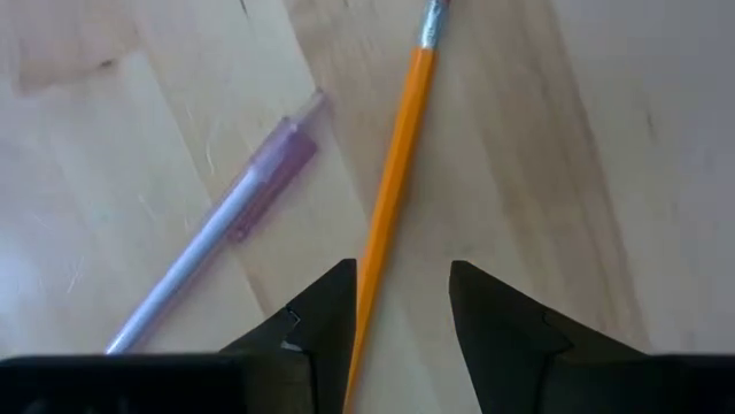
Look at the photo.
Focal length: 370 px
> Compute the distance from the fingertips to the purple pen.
6.4 cm
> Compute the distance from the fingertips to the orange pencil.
6.5 cm
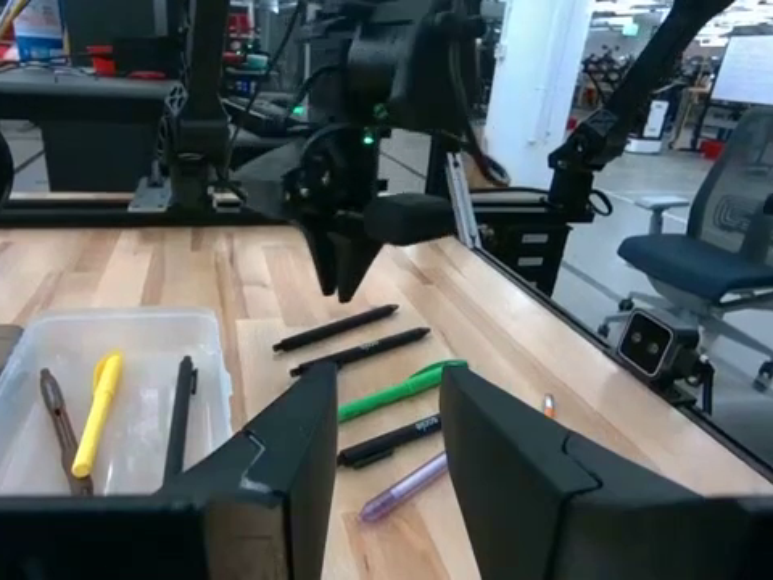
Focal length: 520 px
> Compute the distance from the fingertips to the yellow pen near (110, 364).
31.9 cm
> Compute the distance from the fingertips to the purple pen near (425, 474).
23.4 cm
